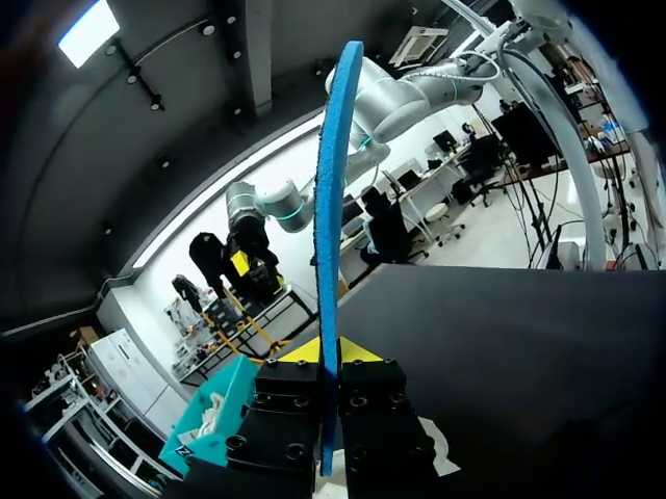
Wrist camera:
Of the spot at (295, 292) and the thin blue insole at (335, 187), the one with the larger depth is the spot at (295, 292).
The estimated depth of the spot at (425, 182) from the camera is 303 cm.
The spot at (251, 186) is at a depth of 58 cm.
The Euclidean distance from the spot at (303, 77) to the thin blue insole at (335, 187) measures 391 cm.
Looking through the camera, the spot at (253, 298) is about 257 cm away.
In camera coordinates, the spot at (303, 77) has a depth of 269 cm.
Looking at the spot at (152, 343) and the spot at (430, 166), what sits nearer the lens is the spot at (152, 343).
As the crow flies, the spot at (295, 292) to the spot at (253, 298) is 58 cm.
